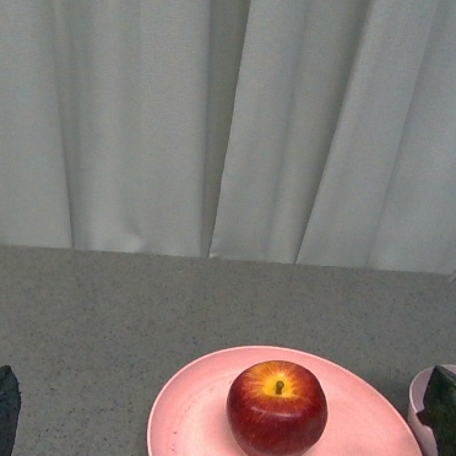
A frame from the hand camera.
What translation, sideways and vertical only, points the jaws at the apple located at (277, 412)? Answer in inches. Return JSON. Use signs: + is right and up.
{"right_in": 2.8, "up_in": -7.7}
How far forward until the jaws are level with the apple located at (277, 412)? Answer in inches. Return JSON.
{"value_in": 7.7}
